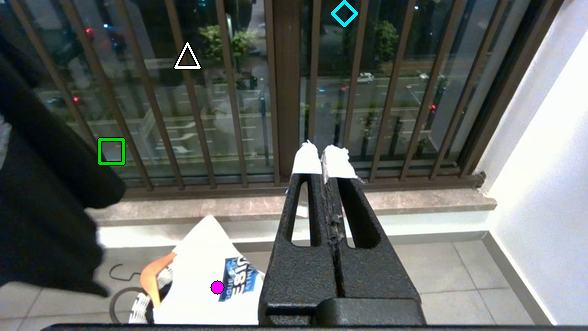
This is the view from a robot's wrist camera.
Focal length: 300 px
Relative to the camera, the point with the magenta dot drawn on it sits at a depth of 87 cm.
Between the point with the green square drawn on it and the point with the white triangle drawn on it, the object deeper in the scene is the point with the green square drawn on it.
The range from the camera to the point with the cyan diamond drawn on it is 80 cm.
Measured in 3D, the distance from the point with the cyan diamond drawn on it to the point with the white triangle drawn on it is 46 cm.
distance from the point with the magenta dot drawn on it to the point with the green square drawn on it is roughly 63 cm
